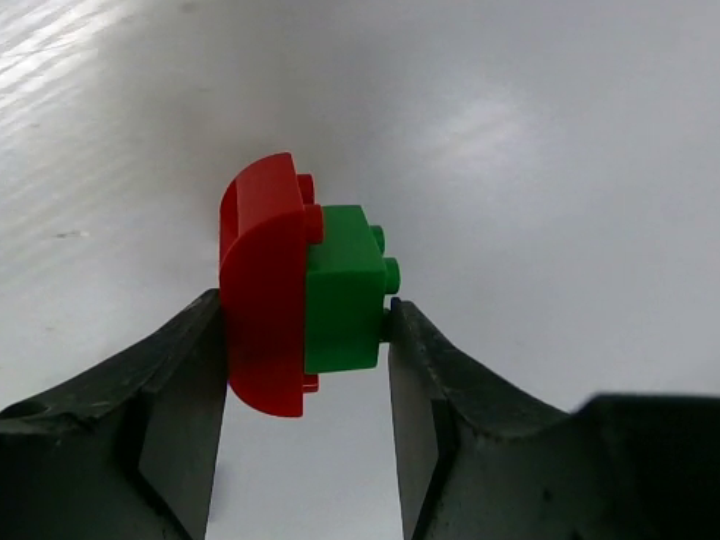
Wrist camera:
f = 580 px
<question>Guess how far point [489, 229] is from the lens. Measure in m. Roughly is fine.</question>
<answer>Point [489, 229] sits about 0.21 m away.</answer>
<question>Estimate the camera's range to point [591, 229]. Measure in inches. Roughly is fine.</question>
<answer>Maybe 9 in.</answer>
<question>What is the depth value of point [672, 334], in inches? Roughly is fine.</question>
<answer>The camera is 11 in from point [672, 334].</answer>
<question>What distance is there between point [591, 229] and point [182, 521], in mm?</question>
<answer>~186 mm</answer>
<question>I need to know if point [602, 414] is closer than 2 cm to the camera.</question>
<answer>no</answer>
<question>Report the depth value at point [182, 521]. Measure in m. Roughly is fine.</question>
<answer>About 0.10 m.</answer>
